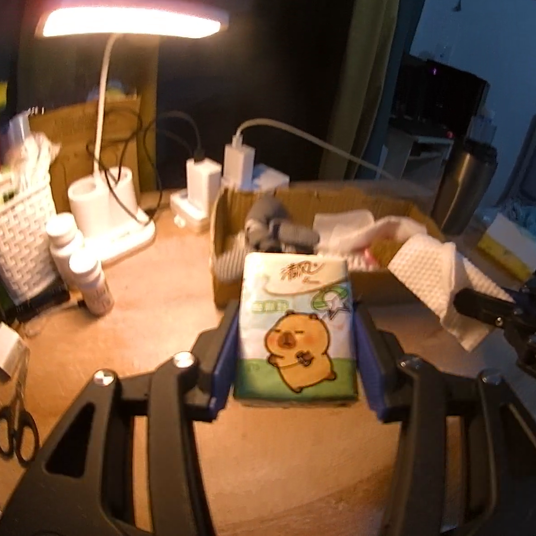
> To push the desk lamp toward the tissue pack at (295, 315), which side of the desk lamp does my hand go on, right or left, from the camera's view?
Left
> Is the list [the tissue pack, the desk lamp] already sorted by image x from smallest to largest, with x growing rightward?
No
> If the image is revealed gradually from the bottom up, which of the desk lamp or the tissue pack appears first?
The tissue pack
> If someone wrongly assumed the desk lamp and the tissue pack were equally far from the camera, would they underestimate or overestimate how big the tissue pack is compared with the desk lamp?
Overestimate
